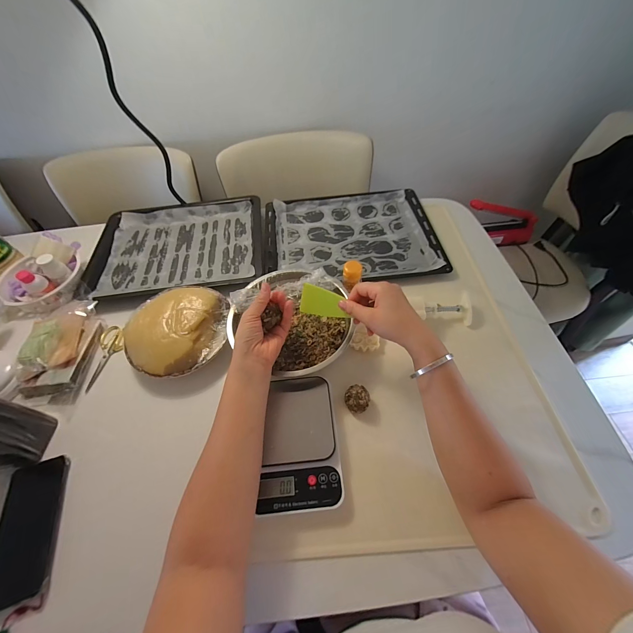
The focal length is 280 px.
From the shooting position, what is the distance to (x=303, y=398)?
438mm

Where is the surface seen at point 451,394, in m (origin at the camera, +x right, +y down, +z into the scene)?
(0.164, 0.095, 0.343)

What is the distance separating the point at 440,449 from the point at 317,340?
0.232m

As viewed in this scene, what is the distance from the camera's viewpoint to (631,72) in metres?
1.048

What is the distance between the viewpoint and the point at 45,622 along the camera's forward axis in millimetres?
343

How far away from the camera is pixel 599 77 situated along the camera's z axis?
1.154m

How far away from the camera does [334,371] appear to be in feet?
1.589

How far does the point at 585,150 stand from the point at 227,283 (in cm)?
117.8

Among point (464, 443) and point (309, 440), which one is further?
point (309, 440)

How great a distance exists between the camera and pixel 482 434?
32.6cm

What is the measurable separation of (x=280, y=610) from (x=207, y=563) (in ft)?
0.398

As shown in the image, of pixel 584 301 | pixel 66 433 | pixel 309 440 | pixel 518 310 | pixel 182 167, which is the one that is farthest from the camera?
pixel 584 301

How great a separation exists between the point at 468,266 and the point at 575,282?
1.988 feet

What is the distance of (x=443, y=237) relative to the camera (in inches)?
26.78

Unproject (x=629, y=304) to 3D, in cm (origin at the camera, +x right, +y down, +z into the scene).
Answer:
(96.5, -3.6, 87.3)

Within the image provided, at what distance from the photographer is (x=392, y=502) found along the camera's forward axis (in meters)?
0.387

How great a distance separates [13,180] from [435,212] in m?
1.216

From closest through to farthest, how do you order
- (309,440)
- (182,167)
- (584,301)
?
1. (309,440)
2. (182,167)
3. (584,301)

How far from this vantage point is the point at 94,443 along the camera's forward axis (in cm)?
46.6

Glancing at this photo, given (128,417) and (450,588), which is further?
(128,417)

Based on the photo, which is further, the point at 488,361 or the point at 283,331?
the point at 488,361

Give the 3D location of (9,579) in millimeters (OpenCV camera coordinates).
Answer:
(-402, 345, 370)

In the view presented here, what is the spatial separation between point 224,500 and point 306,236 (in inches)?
21.75
